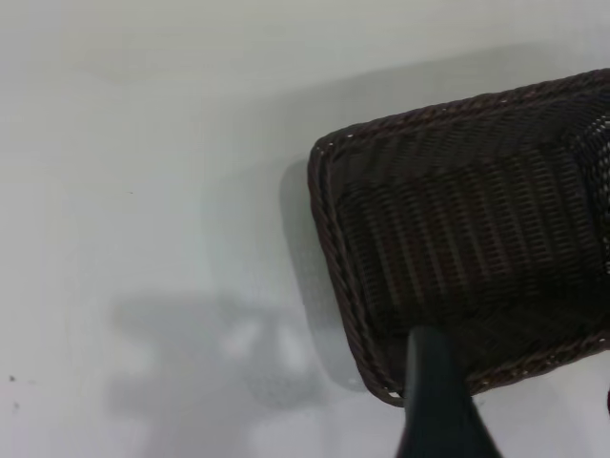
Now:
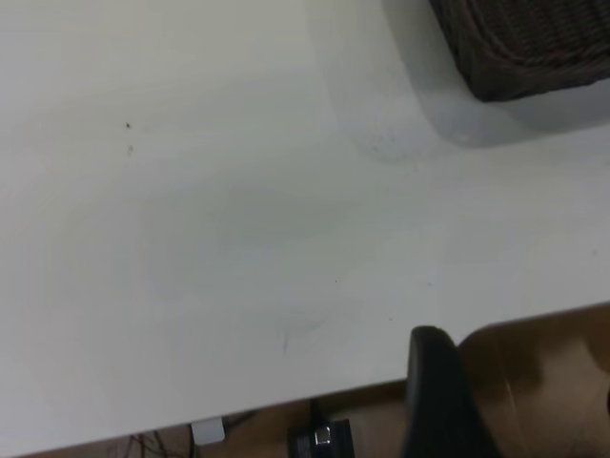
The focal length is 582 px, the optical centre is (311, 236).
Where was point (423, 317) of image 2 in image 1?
out of view
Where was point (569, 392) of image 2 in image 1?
hidden
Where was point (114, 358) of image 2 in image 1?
out of view
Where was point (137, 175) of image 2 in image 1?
[20, 438]
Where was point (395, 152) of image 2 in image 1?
[288, 399]
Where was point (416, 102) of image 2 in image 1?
[311, 343]
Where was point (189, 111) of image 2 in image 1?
[75, 360]
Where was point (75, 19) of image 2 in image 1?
out of view
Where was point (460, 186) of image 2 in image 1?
[349, 434]
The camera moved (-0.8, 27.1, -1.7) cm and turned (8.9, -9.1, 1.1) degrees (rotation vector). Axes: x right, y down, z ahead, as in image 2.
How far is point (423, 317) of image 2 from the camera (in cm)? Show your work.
Match in image 1: out of view, so can't triangulate
Depth ~ 42.3 cm
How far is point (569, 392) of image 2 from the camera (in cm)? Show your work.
Match in image 1: hidden, so can't triangulate
Depth ~ 101.0 cm
